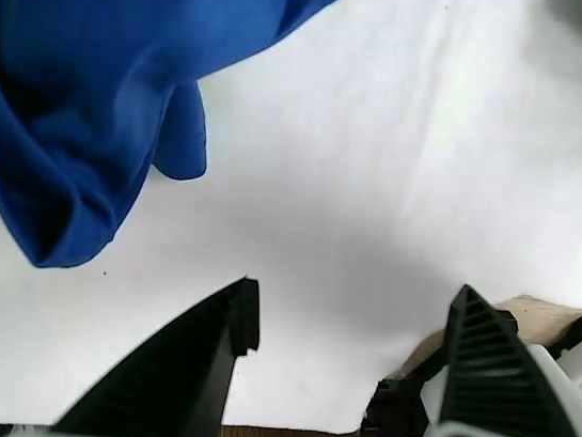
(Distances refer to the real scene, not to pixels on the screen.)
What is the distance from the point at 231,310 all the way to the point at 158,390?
3.1cm

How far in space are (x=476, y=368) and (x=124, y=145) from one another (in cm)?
9.4

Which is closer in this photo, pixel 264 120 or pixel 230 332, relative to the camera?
pixel 230 332

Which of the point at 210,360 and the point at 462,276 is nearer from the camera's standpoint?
the point at 210,360

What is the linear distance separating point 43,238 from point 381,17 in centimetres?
12.4

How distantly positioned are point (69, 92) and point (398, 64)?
4.35 inches

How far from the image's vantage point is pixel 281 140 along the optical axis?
0.18 metres

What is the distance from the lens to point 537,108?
186 mm

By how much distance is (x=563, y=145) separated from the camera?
0.638ft

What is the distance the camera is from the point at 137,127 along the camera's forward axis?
0.389ft

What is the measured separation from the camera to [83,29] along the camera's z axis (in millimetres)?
98

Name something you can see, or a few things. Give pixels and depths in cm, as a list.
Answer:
- blue shirt (78, 110): 11.0 cm

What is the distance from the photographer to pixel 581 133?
193 mm

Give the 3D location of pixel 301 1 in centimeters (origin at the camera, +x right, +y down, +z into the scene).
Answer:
(0.2, -4.5, 10.2)

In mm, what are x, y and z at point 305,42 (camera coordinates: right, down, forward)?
(5, -59, 163)

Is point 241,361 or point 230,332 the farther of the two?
point 241,361

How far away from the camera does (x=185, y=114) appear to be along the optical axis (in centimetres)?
15.0

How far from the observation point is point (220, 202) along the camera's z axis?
0.617 feet
